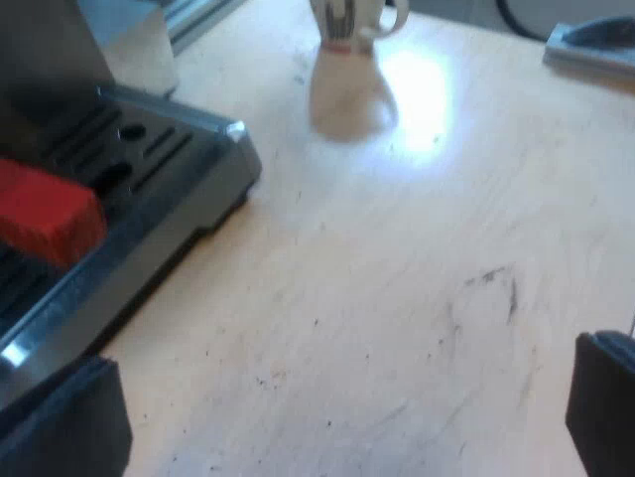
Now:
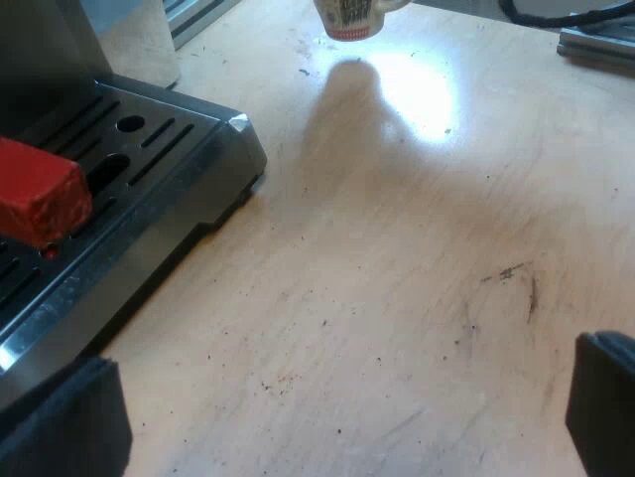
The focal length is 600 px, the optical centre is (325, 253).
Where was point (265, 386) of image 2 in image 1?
[260, 380]
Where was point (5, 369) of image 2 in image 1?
[16, 364]
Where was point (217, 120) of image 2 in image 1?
[216, 132]
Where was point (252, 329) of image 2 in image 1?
[248, 328]
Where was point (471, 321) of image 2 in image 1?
[455, 321]
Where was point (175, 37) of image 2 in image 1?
[174, 43]
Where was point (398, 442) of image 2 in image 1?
[384, 434]
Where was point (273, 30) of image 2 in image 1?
[269, 38]
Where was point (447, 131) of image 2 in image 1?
[436, 140]
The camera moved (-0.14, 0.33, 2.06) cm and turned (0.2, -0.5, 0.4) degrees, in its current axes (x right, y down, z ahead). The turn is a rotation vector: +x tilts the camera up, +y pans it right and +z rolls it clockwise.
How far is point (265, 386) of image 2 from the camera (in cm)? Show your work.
Match in image 1: (260, 380)
Lens distortion: small
With the camera's turn undone = (260, 380) rotated by (-0.2, 0.5, -0.4) degrees = (266, 383)
Shift in y = 383 − 386 = -3 px, too small to triangulate
Estimated depth ≈ 32.9 cm
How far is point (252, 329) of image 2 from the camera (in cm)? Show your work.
Match in image 1: (248, 328)
Lens distortion: small
With the camera's turn undone = (248, 328) rotated by (-0.2, 0.5, -0.4) degrees = (254, 331)
Shift in x = 254 − 252 = 2 px, too small to triangulate
Estimated depth ≈ 35.3 cm
